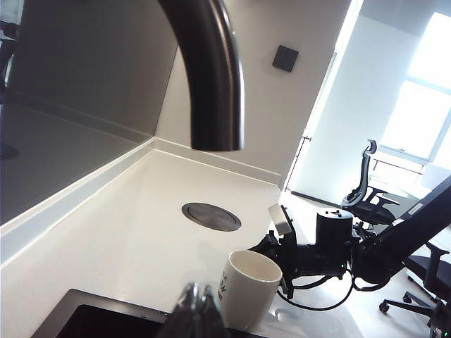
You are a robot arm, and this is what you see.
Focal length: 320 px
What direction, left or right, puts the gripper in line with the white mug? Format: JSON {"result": "right"}
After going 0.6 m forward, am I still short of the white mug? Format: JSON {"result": false}
